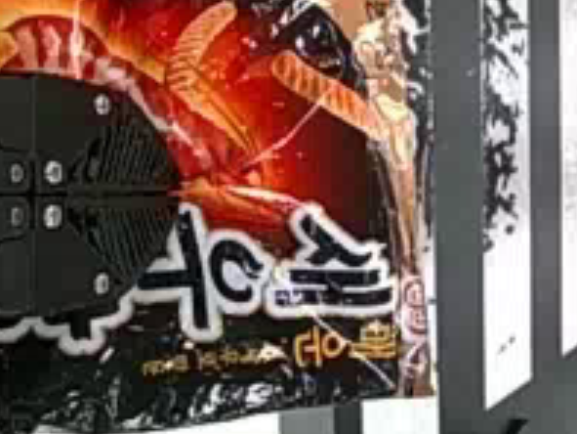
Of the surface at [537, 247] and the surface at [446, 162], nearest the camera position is the surface at [446, 162].
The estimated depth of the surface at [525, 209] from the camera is 8.4 ft.
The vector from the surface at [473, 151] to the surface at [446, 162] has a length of 0.6 ft.
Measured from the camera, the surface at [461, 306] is 7.3 ft away.
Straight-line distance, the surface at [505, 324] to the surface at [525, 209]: 1.6 ft.
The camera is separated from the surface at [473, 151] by 7.3 ft.
